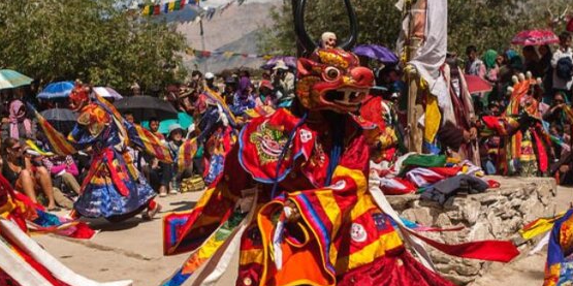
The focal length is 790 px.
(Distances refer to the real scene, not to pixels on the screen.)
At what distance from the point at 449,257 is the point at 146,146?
5.27 meters

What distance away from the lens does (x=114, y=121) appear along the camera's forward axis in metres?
10.2

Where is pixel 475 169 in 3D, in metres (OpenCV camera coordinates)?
(1.75, 0.25, 7.30)

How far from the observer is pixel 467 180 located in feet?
21.7

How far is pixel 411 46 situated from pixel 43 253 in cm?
380

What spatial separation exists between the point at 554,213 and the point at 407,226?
3835mm

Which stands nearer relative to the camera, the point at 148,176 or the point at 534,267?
the point at 534,267

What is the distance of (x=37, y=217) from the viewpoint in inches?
200

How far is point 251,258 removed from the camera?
408 cm

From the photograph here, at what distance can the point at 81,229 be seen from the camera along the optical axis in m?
5.11

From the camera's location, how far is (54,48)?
1986 cm

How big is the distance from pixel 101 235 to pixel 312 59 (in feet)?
21.0

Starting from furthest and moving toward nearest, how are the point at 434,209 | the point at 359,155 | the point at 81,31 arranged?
the point at 81,31
the point at 434,209
the point at 359,155

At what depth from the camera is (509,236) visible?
6.79m

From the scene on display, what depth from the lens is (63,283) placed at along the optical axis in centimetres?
475

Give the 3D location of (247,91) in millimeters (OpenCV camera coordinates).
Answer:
(-704, -929, 14214)

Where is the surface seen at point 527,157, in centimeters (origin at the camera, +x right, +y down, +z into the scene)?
(323, 19, 1059)

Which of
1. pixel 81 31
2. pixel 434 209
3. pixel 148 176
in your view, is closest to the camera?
pixel 434 209

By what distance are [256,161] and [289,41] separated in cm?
3128

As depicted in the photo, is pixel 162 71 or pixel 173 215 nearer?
pixel 173 215

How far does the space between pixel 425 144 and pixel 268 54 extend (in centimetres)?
2958

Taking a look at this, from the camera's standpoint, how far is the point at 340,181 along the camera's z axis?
4.00 m

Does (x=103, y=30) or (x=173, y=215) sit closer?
(x=173, y=215)
